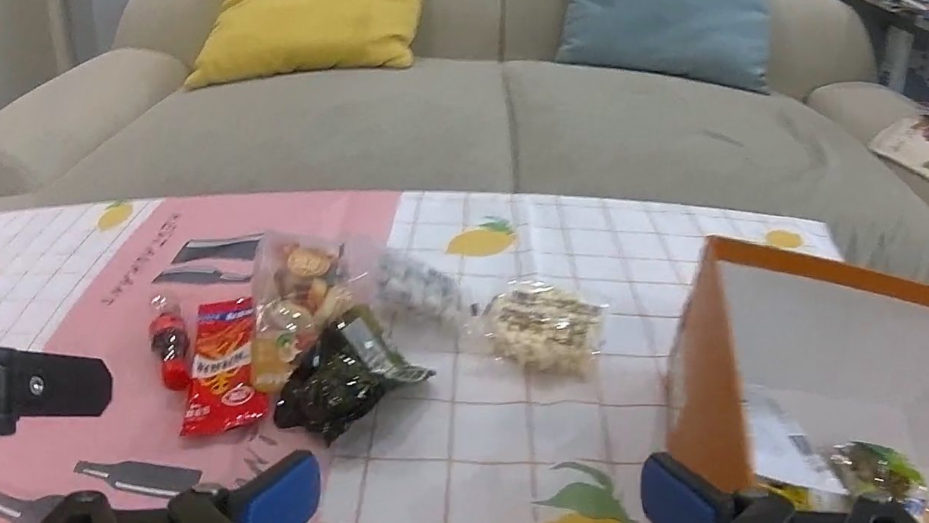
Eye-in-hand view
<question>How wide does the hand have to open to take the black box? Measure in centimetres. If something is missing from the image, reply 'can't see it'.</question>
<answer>can't see it</answer>
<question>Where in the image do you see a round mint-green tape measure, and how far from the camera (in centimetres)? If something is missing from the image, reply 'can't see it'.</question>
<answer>can't see it</answer>
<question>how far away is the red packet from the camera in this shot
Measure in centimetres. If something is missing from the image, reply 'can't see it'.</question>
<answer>36.1</answer>
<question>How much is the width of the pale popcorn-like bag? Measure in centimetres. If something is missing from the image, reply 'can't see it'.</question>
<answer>8.4</answer>
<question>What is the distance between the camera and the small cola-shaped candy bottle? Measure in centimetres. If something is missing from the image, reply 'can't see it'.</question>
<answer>36.4</answer>
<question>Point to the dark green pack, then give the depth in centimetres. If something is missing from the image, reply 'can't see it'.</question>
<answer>(341, 386), 34.1 cm</answer>
